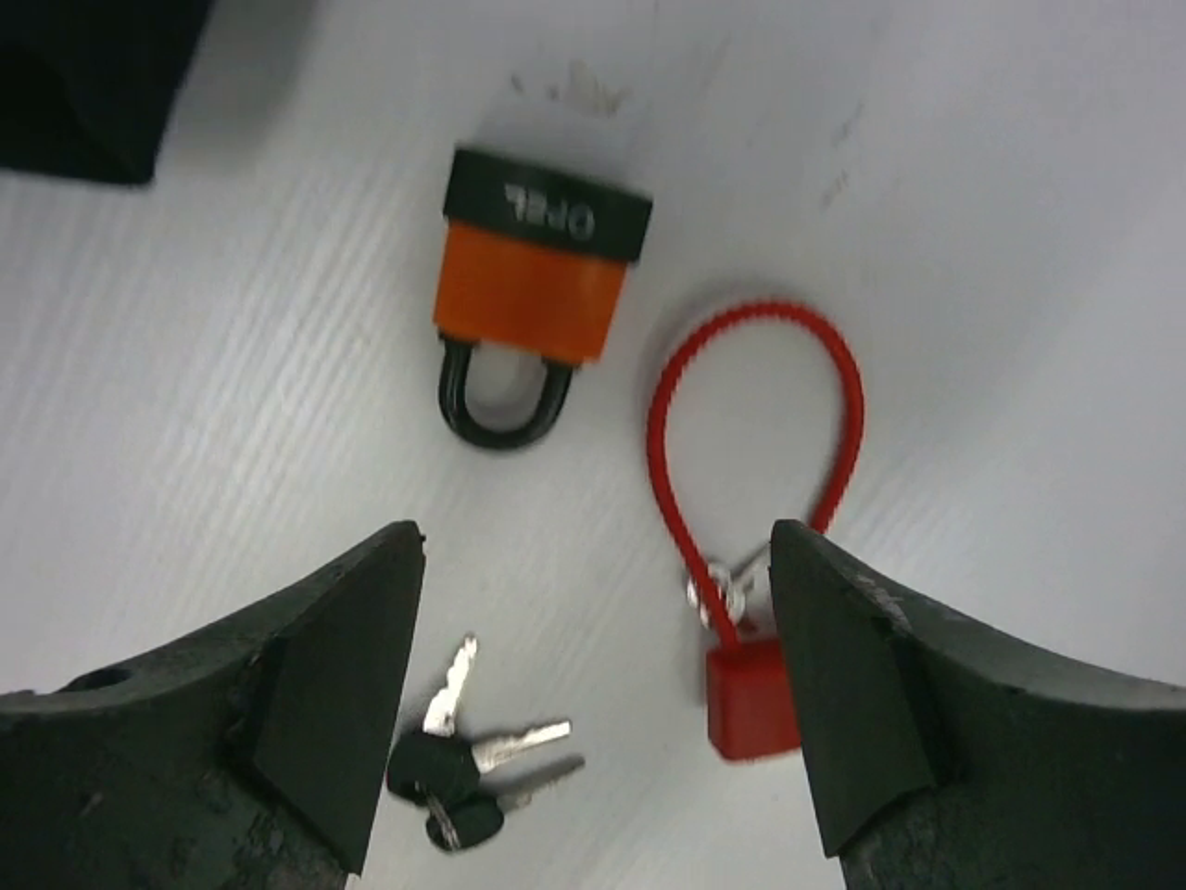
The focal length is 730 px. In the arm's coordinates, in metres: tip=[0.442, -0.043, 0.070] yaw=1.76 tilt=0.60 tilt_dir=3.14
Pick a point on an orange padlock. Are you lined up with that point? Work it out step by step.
Orange padlock: pixel (542, 245)
Spot straight below the gripper: (568, 458)
Offset right in the image: about -0.007 m
Offset up in the image: about 0.057 m
Image right, in the arm's axes = (cos(yaw), sin(yaw)) = (cos(1.76), sin(1.76)) = (-0.188, 0.982)
Image up, in the arm's axes = (-sin(yaw), cos(yaw)) = (-0.982, -0.188)
Move = offset right * image right + offset up * image up = -0.007 * (-0.188, 0.982) + 0.057 * (-0.982, -0.188) = (-0.055, -0.018) m
Goal = tip + move = (0.442, -0.043) + (-0.055, -0.018) = (0.387, -0.061) m
Length of the move = sqrt((-0.055)^2 + (-0.018)^2) = 0.058 m
Lined up (within 0.02 m)? 0.058 >= 0.02, so no
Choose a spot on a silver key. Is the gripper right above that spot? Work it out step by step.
Silver key: pixel (441, 709)
Spot straight below the gripper: (568, 458)
Offset right in the image: about -0.040 m
Offset up in the image: about -0.079 m
Image right, in the arm's axes = (cos(yaw), sin(yaw)) = (cos(1.76), sin(1.76)) = (-0.188, 0.982)
Image up, in the arm's axes = (-sin(yaw), cos(yaw)) = (-0.982, -0.188)
Move = offset right * image right + offset up * image up = -0.040 * (-0.188, 0.982) + (-0.079) * (-0.982, -0.188) = (0.085, -0.024) m
Goal = tip + move = (0.442, -0.043) + (0.085, -0.024) = (0.527, -0.067) m
Length of the move = sqrt(0.085^2 + (-0.024)^2) = 0.088 m
Lined up (within 0.02 m)? 0.088 >= 0.02, so no
